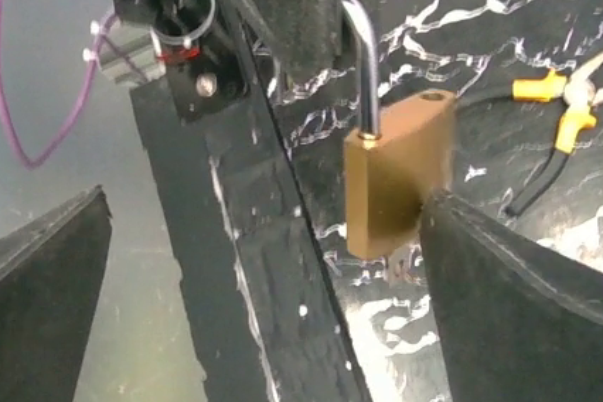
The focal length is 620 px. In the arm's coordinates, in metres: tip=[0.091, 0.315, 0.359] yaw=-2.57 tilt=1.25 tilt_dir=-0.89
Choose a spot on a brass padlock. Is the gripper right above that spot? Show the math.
Brass padlock: pixel (395, 176)
Spot straight below the gripper: (404, 293)
Gap right in the image ≈ 0.038 m
Gap up in the image ≈ 0.002 m
Image right, in the arm's axes = (cos(yaw), sin(yaw)) = (cos(-2.57), sin(-2.57)) = (-0.841, -0.541)
Image up, in the arm's axes = (-sin(yaw), cos(yaw)) = (0.541, -0.841)
Move = gap right × image right + gap up × image up = 0.038 × (-0.841, -0.541) + 0.002 × (0.541, -0.841) = (-0.031, -0.022) m
Goal = tip + move = (0.091, 0.315) + (-0.031, -0.022) = (0.060, 0.293) m
Length of the move = √((-0.031)² + (-0.022)²) = 0.038 m
Lined up (within 0.02 m)? 0.038 ≥ 0.02, so no
